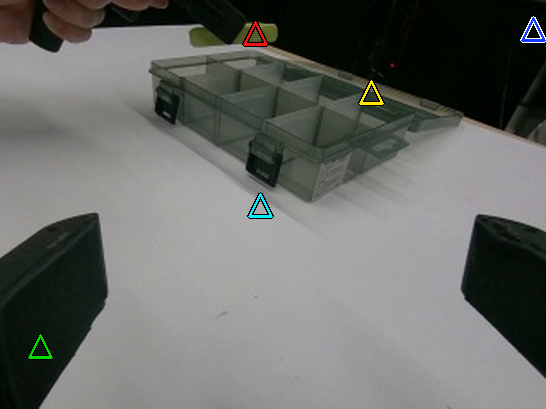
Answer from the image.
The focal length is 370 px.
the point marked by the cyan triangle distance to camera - 9.4 in
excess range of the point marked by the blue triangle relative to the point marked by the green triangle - 53.3 in
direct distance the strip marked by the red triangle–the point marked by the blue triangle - 61.9 in
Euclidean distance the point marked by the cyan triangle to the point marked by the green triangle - 7.2 in
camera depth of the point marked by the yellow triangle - 12.8 in
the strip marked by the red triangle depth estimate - 11.2 in
